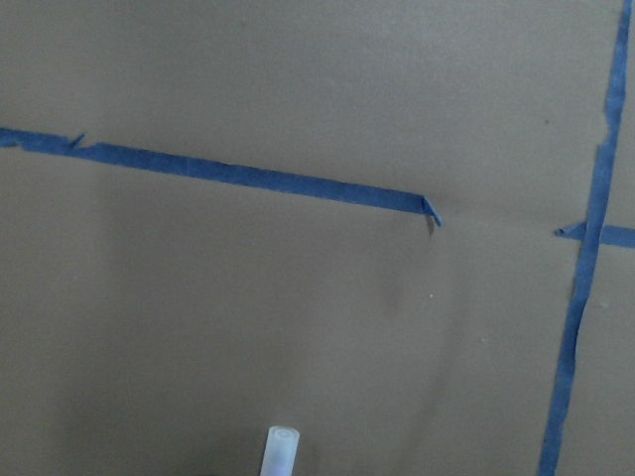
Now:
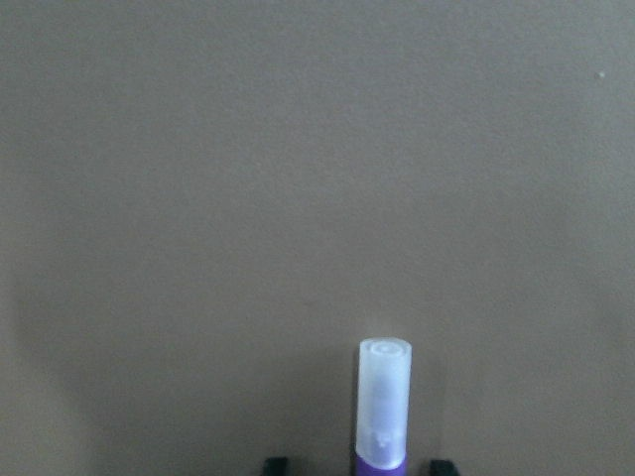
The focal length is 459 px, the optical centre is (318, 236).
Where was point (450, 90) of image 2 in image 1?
[345, 291]
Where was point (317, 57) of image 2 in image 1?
[274, 260]
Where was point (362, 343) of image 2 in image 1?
[271, 428]
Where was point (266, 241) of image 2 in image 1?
[226, 356]
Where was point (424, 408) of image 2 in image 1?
[303, 475]
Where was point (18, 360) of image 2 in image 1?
[63, 401]
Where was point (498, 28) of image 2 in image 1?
[376, 262]
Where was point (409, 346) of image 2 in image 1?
[298, 434]
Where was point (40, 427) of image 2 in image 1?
[65, 445]
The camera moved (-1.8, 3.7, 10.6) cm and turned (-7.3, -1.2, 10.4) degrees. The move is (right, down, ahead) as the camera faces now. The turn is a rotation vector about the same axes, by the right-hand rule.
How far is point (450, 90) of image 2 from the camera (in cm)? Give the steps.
Same point in image 1: (345, 291)
Lens distortion: small
Without the rotation = (345, 291) rotated by (7.3, 1.2, -10.4) degrees = (359, 226)
Shift in y = 226 - 90 = 136 px
Pixels from centre = 226 - 236 = -10 px
Depth = (focal length * move down - pixels from centre * move ahead) / shift = (459 * 3.7 - (-10) * 10.6) / 136 = (1698.3 - (-106)) / 136 = 1804.3 / 136 = 13.3 cm
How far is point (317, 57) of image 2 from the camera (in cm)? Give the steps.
Same point in image 1: (274, 260)
Lens distortion: small
Without the rotation = (274, 260) rotated by (7.3, 1.2, -10.4) degrees = (283, 208)
Shift in y = 208 - 57 = 151 px
Pixels from centre = 208 - 236 = -28 px
Depth = (focal length * move down - pixels from centre * move ahead) / shift = (459 * 3.7 - (-28) * 10.6) / 151 = (1698.3 - (-296.8)) / 151 = 1995.1 / 151 = 13.2 cm
